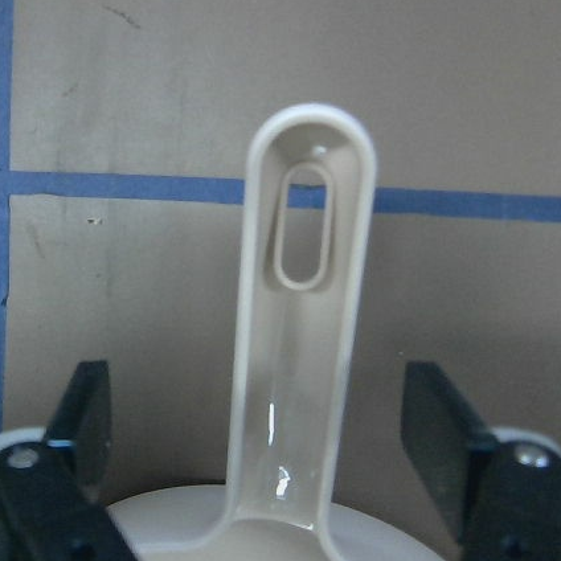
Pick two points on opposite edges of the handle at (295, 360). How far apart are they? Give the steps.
Actual span: about 16.0 cm
Edges: (282, 520), (317, 104)
Span in the image = sqrt((317 - 282)^2 + (520 - 104)^2) = 417 px
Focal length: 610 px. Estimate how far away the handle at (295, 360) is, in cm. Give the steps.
Distance = focal length * actual span / span in the image = 610 * 16.0 / 417 = 23.4 cm
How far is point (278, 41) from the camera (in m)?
0.24
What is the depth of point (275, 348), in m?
0.24
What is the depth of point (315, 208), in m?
0.24
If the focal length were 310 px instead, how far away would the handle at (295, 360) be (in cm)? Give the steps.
Distance = focal length * actual span / span in the image = 310 * 16.0 / 417 = 11.9 cm
